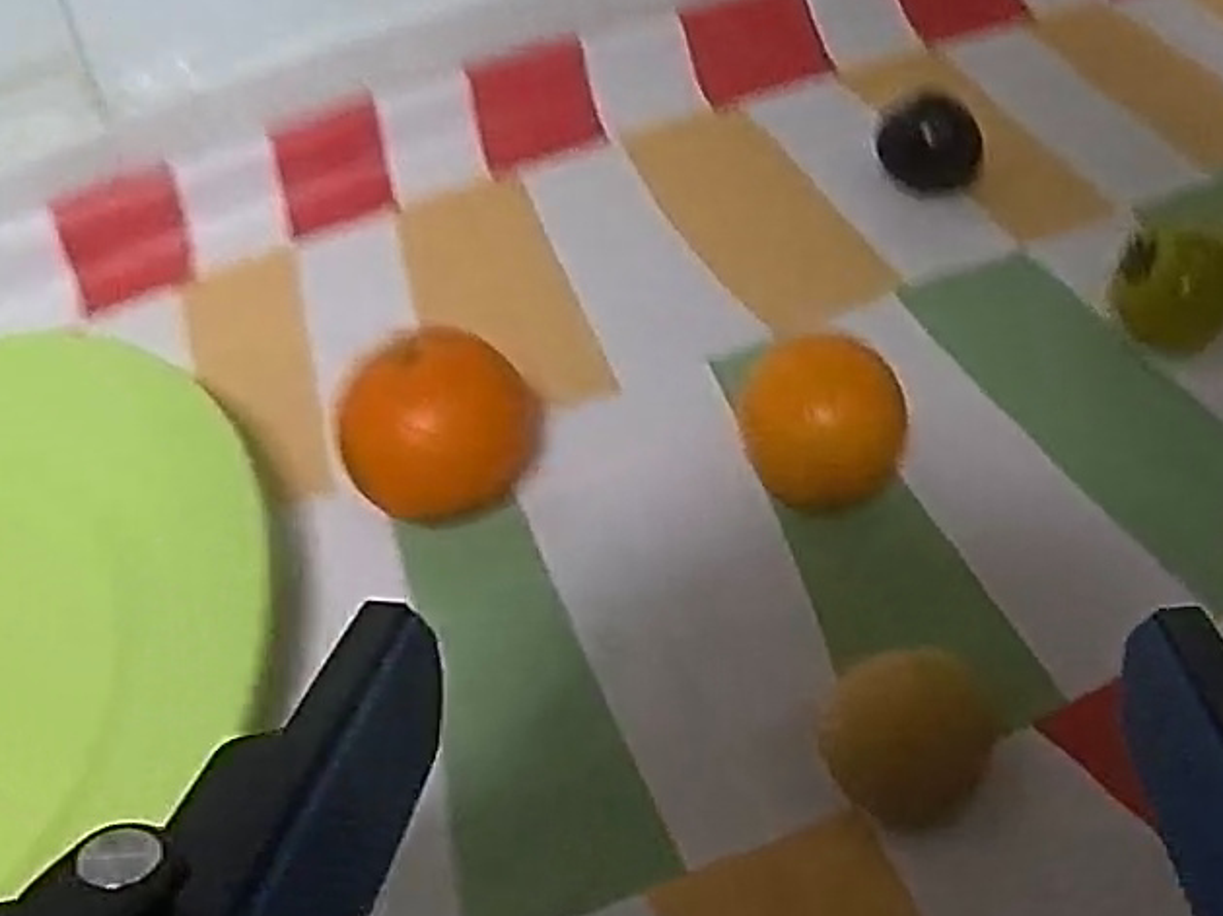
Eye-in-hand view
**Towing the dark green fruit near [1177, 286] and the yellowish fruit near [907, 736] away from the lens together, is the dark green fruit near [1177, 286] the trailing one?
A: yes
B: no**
B: no

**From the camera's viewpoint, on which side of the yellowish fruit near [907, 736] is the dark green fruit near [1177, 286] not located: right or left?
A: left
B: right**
A: left

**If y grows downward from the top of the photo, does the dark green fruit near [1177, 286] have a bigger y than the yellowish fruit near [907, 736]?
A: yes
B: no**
B: no

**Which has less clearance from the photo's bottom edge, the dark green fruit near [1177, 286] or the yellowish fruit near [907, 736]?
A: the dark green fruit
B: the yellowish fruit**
B: the yellowish fruit

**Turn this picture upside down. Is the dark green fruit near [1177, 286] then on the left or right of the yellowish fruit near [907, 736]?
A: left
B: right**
A: left

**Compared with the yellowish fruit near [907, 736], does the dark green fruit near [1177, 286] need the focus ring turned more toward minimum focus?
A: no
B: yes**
A: no

